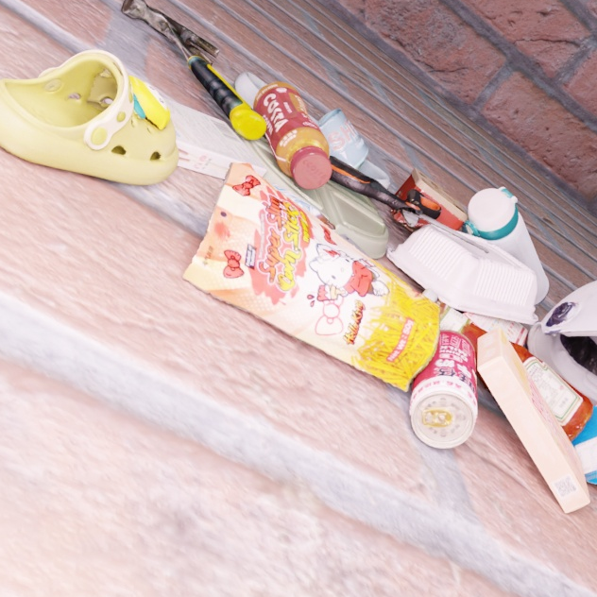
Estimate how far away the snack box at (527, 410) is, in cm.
78.4
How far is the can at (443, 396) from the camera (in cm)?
72.9
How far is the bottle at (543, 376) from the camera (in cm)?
87.8
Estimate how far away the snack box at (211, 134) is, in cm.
84.0
